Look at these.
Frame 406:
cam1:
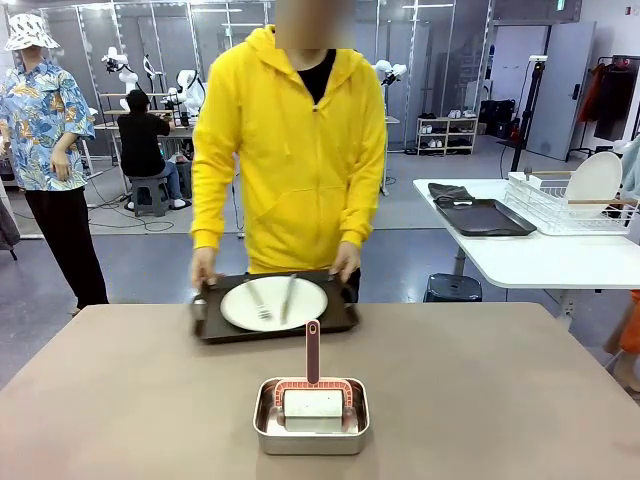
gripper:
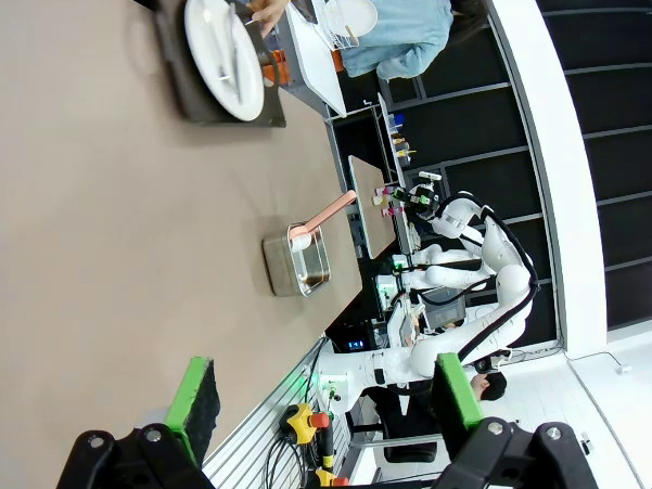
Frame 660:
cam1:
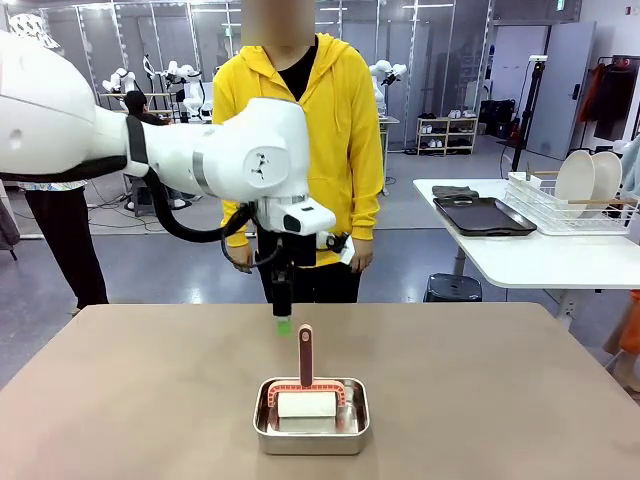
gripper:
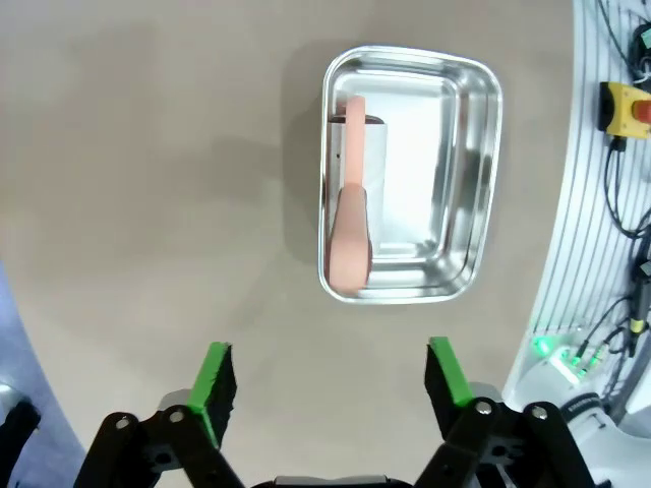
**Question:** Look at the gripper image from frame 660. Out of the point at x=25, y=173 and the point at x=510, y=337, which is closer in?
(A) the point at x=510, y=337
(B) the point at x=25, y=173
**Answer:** (B) the point at x=25, y=173

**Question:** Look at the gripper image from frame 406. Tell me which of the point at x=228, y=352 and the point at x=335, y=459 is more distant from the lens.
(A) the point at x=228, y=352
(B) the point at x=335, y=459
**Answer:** (B) the point at x=335, y=459

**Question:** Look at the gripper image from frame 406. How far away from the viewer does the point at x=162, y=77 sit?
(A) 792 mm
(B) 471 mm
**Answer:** (B) 471 mm

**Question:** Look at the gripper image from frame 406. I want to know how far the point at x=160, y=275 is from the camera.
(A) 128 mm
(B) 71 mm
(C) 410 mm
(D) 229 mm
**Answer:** (C) 410 mm

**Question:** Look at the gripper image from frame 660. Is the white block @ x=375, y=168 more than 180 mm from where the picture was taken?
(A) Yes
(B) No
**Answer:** (A) Yes

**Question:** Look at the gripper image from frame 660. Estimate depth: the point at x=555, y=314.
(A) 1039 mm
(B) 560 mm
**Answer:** (B) 560 mm

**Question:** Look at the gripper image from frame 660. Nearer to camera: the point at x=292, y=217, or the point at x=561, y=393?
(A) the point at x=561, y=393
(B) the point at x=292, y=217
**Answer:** (B) the point at x=292, y=217

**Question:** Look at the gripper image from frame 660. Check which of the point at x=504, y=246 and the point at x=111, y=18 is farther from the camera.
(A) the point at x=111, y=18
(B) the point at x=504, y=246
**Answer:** (B) the point at x=504, y=246

